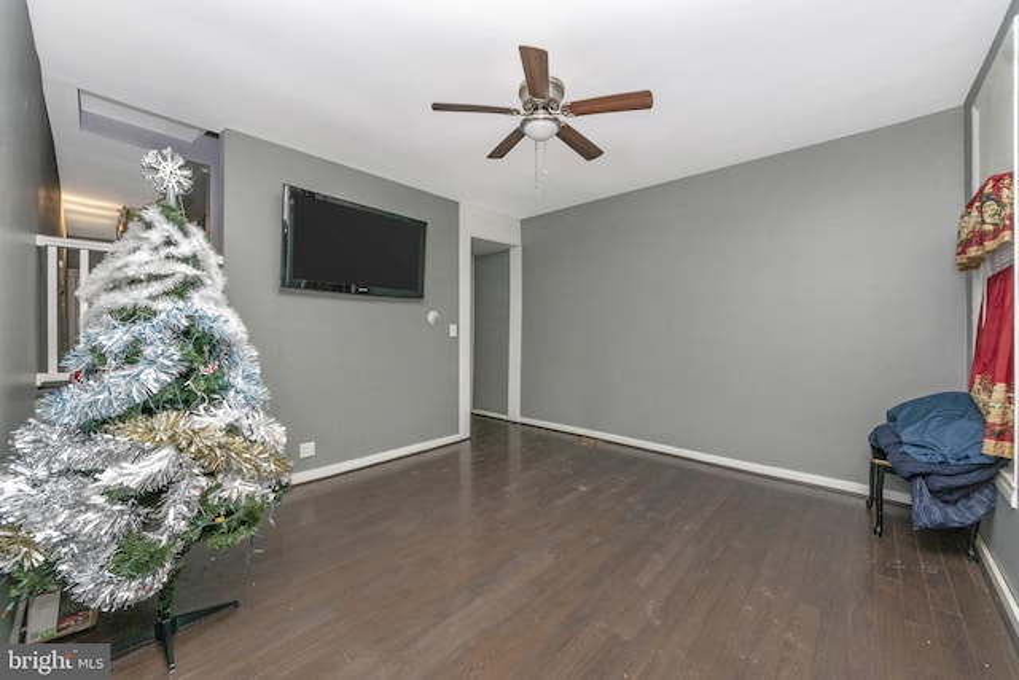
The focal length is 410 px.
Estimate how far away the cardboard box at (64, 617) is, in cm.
144.9
